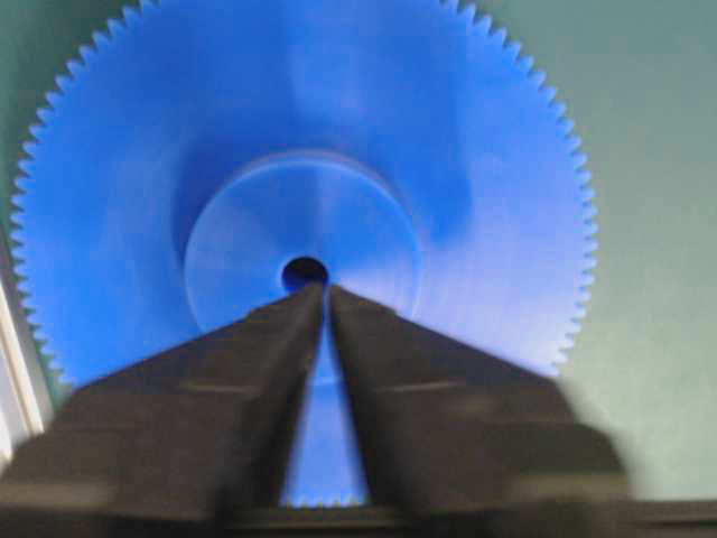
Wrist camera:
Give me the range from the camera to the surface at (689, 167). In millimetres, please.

about 207 mm

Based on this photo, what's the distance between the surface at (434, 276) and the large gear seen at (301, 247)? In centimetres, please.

about 4.0 cm

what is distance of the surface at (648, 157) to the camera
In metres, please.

about 0.205 m

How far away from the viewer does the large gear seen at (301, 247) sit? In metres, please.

about 0.189 m

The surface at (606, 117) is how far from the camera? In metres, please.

about 0.201 m

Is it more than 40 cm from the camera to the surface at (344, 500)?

no

